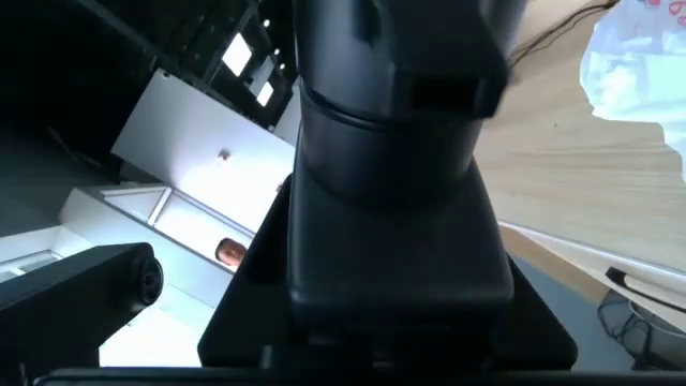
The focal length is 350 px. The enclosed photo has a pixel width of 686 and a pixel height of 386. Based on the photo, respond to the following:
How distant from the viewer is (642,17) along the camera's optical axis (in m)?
0.247

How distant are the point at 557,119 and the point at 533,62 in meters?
0.299

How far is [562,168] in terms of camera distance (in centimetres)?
49.9

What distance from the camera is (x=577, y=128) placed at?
20.39 inches

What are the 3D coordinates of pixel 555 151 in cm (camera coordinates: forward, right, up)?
(53.8, 32.8, 6.4)

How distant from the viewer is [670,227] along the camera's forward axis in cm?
31.5

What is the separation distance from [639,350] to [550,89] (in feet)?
3.453

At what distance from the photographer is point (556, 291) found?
5.308 ft

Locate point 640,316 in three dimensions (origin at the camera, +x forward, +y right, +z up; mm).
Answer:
(1204, 1027, -428)

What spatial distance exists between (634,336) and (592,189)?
1142mm

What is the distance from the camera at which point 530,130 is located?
648mm

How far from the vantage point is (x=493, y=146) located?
2.473ft

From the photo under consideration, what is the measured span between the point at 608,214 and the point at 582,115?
21.0 centimetres

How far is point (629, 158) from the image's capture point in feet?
1.304

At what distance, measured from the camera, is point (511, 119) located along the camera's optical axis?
2.452 ft

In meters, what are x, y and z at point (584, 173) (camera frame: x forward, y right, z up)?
(0.453, 0.314, 0.026)

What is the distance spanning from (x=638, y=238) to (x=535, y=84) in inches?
19.34

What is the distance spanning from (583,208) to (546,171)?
0.125 metres
